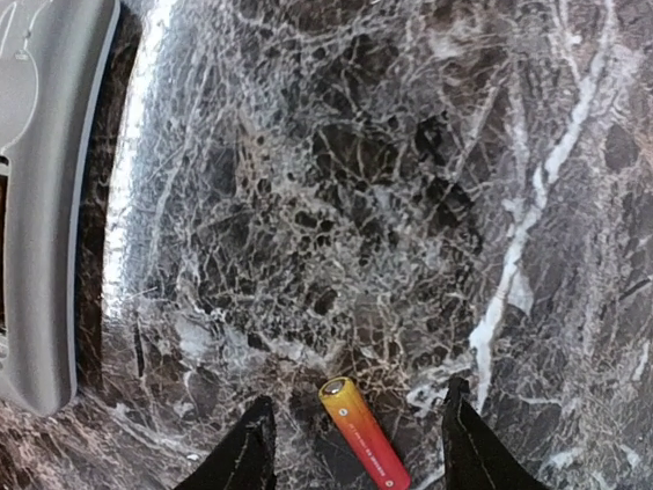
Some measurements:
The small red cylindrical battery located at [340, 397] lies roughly 7 millimetres from the fingertips.
